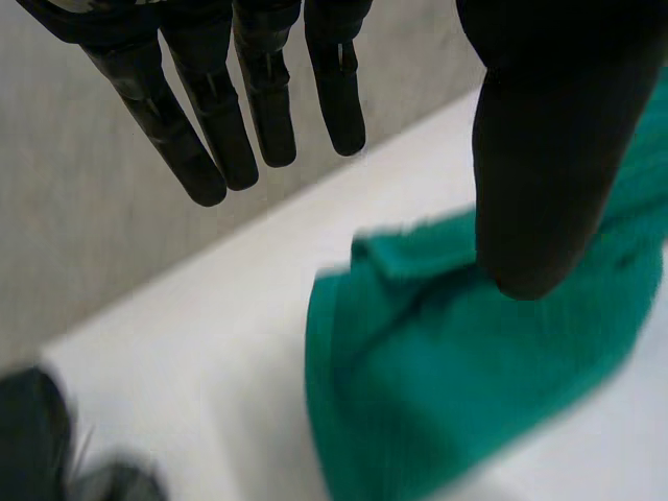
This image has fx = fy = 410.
Q: How far into the scene is the surface at (153, 422), counting from the camera? Reply in plain English.
A: 14.6 inches.
Q: How far into the scene is the dark garment at (32, 438), counting from the camera? Reply in plain English.
A: 9.7 inches.
Q: How far into the scene is the surface at (402, 169), counting from the camera? Reply in plain English.
A: 25.4 inches.
Q: How far into the scene is the surface at (290, 319), counting from the camera? Reply in plain English.
A: 17.1 inches.
